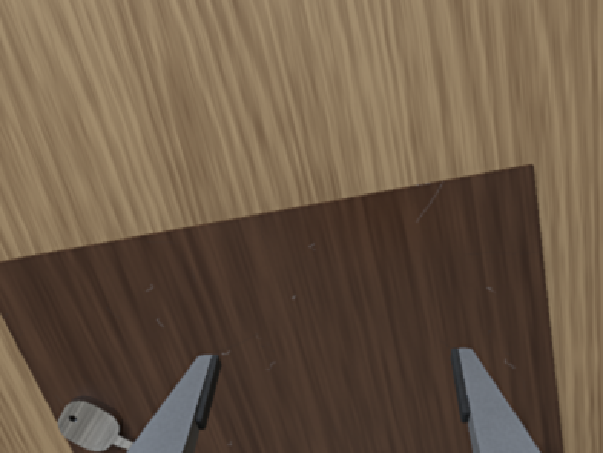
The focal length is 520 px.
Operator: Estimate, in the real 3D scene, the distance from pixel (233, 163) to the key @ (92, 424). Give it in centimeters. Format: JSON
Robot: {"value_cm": 14.0}
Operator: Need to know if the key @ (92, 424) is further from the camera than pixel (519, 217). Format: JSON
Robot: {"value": true}
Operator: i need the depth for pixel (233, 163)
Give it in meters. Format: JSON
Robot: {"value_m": 0.194}
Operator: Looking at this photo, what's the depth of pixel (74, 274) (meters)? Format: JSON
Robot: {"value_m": 0.222}
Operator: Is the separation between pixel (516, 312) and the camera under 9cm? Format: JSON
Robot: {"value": false}
